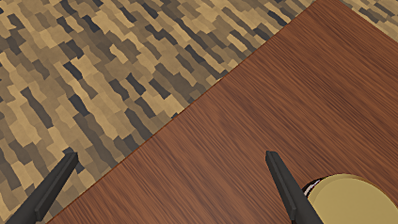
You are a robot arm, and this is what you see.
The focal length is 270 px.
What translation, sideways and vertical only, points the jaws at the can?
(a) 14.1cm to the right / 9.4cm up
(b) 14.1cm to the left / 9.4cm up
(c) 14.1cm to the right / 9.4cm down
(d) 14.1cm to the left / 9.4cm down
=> (c)
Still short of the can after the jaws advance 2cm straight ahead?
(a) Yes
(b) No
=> (a)
